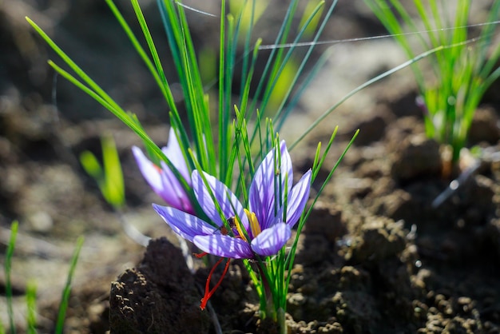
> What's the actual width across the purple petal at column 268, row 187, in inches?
0.6 inches
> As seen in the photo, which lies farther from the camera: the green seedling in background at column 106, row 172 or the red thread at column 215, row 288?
the green seedling in background
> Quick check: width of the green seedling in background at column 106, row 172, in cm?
2.1 centimeters
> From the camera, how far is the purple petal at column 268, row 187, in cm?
37.2 centimeters
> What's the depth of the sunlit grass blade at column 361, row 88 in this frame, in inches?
15.1 inches
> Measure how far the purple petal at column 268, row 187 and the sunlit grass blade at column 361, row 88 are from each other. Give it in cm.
6.3 centimeters
